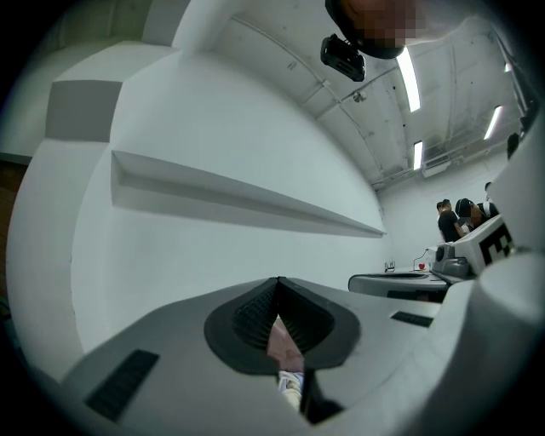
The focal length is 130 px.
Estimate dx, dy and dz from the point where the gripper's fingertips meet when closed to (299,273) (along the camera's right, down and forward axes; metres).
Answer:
(0.158, 0.328, 0.696)

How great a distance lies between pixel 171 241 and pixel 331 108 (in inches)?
88.83

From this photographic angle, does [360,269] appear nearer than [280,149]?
No

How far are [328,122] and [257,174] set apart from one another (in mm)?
1965

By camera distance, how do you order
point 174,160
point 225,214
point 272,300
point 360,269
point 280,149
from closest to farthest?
point 272,300, point 174,160, point 225,214, point 280,149, point 360,269

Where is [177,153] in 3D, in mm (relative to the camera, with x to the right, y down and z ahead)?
(-354, -231, 379)

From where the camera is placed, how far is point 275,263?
0.713m

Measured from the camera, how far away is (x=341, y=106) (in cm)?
139.5

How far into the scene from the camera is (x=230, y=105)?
0.618 m

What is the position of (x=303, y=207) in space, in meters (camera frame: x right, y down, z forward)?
(0.201, -0.063, 0.869)

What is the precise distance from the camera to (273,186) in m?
0.644

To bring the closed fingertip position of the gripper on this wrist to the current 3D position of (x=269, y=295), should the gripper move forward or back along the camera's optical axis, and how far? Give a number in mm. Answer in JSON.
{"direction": "back", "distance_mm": 23}

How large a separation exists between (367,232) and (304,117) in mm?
2293

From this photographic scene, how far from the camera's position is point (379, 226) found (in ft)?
8.327

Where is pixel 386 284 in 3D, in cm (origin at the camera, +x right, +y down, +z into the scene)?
(10.9, 6.7, 9.3)

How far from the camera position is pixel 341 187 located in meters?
1.315

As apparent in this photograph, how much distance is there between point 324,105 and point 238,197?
1883mm

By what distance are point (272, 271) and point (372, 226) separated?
7.171 feet

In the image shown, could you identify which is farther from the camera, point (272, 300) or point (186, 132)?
point (186, 132)

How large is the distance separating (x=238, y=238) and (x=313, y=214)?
0.670 m

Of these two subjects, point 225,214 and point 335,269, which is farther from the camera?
point 335,269

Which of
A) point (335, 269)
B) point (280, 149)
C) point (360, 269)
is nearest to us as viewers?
point (280, 149)

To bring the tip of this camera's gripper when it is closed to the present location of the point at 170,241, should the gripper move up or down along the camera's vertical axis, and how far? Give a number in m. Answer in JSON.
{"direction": "down", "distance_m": 0.046}

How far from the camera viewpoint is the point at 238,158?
0.549m

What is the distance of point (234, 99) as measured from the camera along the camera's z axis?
25.94 inches

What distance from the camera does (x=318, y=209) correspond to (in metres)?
0.940

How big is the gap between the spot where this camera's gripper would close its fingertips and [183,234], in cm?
52.4
